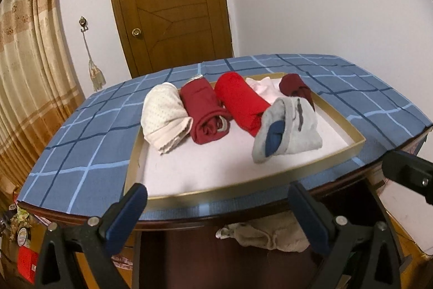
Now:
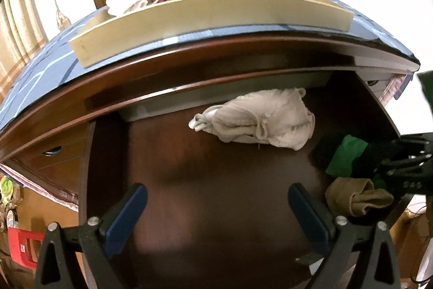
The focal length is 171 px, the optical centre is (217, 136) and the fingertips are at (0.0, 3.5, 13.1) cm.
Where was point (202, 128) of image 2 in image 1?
[226, 237]
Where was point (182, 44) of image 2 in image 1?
[212, 214]
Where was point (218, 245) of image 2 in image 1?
out of view
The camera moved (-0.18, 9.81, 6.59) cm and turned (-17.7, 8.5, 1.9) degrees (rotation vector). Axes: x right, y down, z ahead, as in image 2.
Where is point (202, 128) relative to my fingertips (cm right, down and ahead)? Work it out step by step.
In image 1: (226, 237)
Lens distortion: too large to triangulate
Depth ≈ 22.5 cm
Right of the camera = (x − centre x) × depth / focal length = (202 − 217) × 22.5 / 171 = -2.0 cm
Down from the camera = (y − centre y) × depth / focal length = (128 − 136) × 22.5 / 171 = -1.1 cm
Offset = (right, down, depth) − fingertips = (-2.0, -1.1, 22.5) − (0.0, 3.5, 13.1) = (-2.0, -4.6, 9.4) cm
Between the fingers? no
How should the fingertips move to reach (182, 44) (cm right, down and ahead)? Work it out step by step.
In image 1: (212, 214)
Lens distortion: too large to triangulate
Depth ≈ 11.4 cm
Right of the camera ≈ -2.6 cm
Down from the camera ≈ -6.9 cm
Offset = (right, down, depth) − fingertips = (-2.6, -6.9, 11.4) − (0.0, 3.5, 13.1) = (-2.6, -10.4, -1.7) cm
Between the fingers? no
